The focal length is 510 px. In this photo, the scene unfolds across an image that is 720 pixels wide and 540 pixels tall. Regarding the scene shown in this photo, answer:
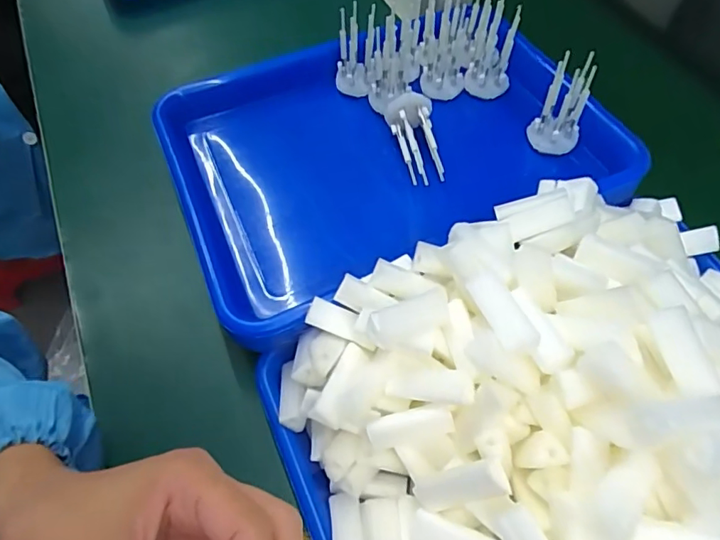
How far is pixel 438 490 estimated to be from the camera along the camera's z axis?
0.26 meters

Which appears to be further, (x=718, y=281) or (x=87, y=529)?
(x=718, y=281)

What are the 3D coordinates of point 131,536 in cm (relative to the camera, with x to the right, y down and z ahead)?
(-8.5, 9.9, 19.1)

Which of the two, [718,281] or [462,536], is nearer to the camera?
[462,536]

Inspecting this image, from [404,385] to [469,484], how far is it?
5.9 cm

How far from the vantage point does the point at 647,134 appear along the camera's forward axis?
1.35 m

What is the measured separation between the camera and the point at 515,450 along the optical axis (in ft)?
0.97

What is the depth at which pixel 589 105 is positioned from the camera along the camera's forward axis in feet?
1.28

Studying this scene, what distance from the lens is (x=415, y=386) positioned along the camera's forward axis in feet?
0.93

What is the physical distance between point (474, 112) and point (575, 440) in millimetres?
302

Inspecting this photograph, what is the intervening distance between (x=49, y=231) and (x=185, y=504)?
943 millimetres

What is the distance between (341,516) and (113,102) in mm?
673

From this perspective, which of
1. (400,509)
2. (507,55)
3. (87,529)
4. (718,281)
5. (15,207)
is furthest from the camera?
(15,207)

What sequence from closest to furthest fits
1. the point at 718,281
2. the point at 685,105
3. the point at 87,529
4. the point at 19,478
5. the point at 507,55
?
1. the point at 87,529
2. the point at 19,478
3. the point at 718,281
4. the point at 507,55
5. the point at 685,105

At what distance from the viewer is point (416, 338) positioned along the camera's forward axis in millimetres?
279

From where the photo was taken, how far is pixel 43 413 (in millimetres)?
265

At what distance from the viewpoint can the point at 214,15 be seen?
0.60 meters

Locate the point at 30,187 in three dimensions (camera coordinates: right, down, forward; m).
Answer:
(-0.575, -0.145, 0.868)

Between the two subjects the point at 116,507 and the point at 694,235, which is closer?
the point at 116,507

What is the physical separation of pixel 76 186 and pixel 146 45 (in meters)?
0.30

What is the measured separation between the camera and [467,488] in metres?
0.26

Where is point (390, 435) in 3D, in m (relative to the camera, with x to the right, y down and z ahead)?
(0.016, 0.088, 0.278)

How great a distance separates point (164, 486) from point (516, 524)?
16.3 cm
